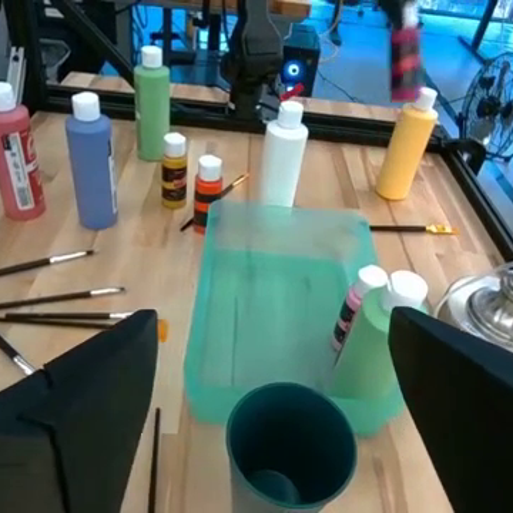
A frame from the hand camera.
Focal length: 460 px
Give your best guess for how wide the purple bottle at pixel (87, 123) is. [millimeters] 44 millimeters.
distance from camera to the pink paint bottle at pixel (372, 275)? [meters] 0.415 meters.
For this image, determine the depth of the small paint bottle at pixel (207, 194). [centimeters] 55.4 centimeters.
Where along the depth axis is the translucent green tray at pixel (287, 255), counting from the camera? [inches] 22.8 inches.
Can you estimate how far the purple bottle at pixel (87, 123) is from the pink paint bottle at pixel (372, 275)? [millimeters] 334 millimeters.
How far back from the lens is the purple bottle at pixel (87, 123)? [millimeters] 492 millimeters.
